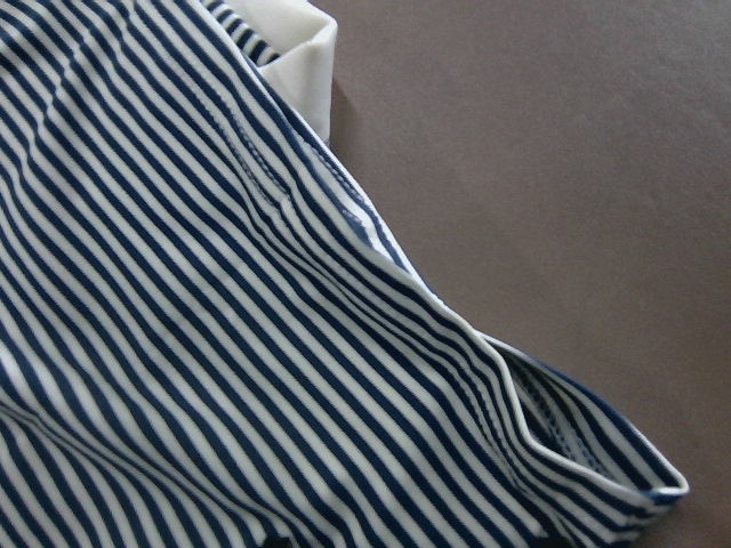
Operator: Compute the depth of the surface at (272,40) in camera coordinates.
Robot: 18 centimeters
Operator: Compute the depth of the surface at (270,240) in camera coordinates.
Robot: 16 centimeters
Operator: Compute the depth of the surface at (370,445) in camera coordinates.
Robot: 15 centimeters
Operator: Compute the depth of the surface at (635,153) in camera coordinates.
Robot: 17 centimeters
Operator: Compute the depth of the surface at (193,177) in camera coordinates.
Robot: 17 centimeters
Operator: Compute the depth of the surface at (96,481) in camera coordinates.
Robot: 16 centimeters
